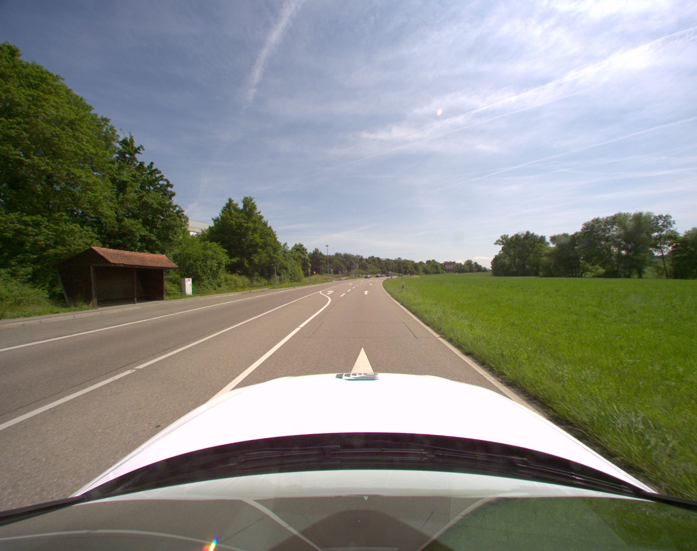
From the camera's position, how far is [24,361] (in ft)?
15.6

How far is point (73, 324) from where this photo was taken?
872cm

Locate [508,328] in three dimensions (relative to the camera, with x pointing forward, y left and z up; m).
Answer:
(6.62, -3.95, -1.37)

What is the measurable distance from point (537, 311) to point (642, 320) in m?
2.58

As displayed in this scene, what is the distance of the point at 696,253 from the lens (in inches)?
2180

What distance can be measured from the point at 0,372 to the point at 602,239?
111637 mm

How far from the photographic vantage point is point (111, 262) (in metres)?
13.4

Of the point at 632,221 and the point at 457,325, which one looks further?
the point at 632,221

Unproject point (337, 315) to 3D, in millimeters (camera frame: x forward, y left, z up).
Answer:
(10105, 635, -1585)

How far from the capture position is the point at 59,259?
13.3m

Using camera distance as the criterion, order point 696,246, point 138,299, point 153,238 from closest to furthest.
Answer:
point 138,299 → point 153,238 → point 696,246

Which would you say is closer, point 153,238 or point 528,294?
point 528,294

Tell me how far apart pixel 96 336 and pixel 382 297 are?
14.2 metres

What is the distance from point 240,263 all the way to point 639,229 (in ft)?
327

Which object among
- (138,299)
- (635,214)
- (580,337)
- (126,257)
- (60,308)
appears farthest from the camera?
(635,214)

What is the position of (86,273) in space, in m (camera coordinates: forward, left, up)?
(13.41, 13.71, 0.04)

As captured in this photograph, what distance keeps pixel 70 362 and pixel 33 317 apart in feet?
32.1

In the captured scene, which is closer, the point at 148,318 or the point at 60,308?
the point at 148,318

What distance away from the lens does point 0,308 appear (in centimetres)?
1043

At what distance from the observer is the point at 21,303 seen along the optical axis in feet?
37.4

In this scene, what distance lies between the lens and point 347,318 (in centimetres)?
922

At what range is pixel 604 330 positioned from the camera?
6.42m

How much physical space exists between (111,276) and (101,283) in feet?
2.84
